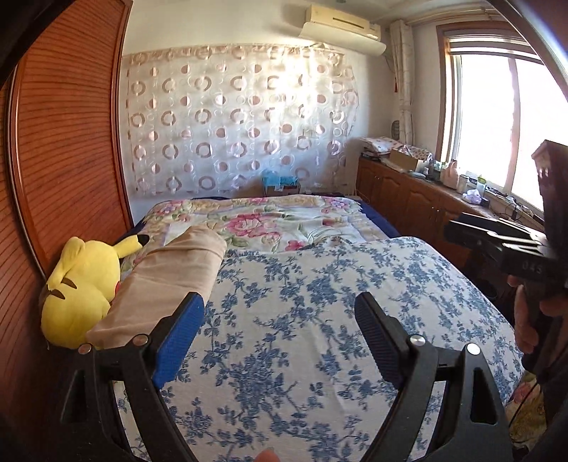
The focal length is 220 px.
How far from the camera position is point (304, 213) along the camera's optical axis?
4.154 feet

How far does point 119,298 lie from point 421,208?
5.859 ft

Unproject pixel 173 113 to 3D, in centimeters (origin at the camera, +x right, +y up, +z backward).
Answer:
(-91.6, 109.0, -151.5)

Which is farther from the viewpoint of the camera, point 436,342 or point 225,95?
point 225,95

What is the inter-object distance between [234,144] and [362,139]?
1.268 meters

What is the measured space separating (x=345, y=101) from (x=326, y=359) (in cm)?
221.4

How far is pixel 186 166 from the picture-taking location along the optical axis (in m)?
1.788

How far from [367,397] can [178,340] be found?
0.738 ft

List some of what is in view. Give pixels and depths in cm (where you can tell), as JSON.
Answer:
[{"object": "floral-sheeted bed", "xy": [319, 284], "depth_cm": 35.7}, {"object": "wooden wardrobe", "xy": [67, 149]}, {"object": "yellow plush toy", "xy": [80, 291]}]

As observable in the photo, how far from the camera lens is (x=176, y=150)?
5.549 ft

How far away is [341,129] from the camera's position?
1892 millimetres

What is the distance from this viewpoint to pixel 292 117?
1.784 metres

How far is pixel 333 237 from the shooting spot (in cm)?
103.6

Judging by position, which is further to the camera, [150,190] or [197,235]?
[150,190]

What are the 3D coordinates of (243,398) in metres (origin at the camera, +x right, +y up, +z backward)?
(-0.038, -0.171, -0.189)

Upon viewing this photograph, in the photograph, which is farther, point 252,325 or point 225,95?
point 225,95

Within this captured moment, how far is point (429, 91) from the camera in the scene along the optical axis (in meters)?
1.328

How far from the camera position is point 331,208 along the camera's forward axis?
136.9 centimetres
